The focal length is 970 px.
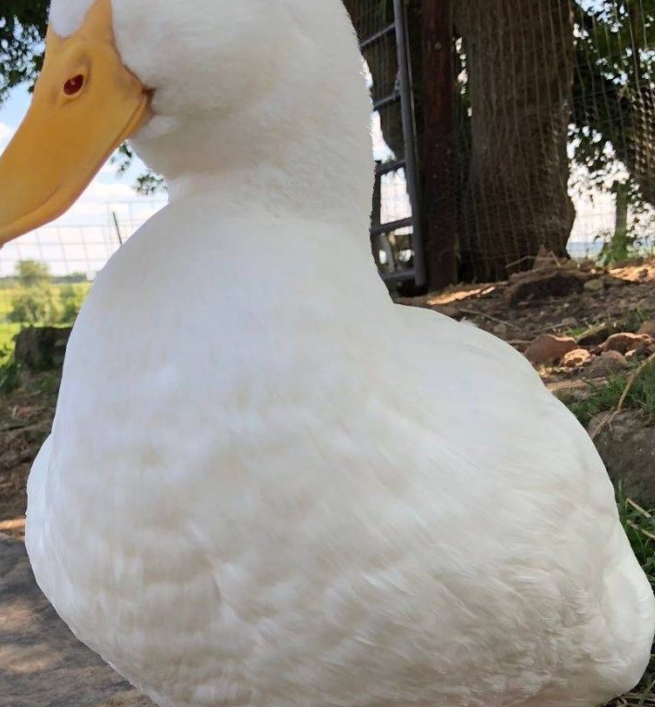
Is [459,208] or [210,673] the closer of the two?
[210,673]

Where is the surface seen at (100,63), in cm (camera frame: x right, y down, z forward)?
(-27, -35, 115)

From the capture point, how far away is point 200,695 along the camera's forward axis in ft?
4.03

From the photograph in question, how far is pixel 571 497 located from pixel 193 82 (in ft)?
2.39

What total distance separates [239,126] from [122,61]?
0.54 ft

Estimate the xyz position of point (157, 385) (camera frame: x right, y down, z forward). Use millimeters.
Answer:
(-193, 36, 1102)

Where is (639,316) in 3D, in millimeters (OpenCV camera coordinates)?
(1143, -136, 3577)

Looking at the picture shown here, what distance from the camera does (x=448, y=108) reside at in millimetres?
5199

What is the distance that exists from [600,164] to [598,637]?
19.8 feet

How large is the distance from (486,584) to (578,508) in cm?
23

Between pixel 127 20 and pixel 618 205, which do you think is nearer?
pixel 127 20

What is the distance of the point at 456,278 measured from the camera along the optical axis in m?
5.54

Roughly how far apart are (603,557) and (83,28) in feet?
3.28

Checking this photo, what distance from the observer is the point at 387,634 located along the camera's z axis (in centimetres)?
113

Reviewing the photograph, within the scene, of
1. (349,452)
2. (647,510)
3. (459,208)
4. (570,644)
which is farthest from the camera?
(459,208)

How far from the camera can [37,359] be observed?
22.6ft

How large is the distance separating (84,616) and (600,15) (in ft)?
21.0

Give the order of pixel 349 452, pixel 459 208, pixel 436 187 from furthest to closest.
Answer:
pixel 459 208 → pixel 436 187 → pixel 349 452

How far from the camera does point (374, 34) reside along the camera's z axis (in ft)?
20.5

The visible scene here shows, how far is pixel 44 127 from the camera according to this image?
1155 mm

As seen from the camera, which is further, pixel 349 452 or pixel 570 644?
pixel 570 644

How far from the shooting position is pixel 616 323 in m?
3.61

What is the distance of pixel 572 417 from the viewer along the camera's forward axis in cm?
155
